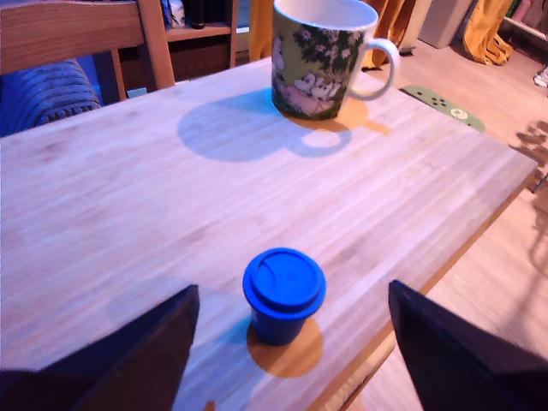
1. If the photo is cropped starting at the lower edge, would the white coffee cup be removed before the dark blue coffee capsule at (282, 295)?
no
2. Treating the image as a 2D array with row 0 at the bottom, is the white coffee cup in a higher-numbered row than the dark blue coffee capsule at (282, 295)?
yes
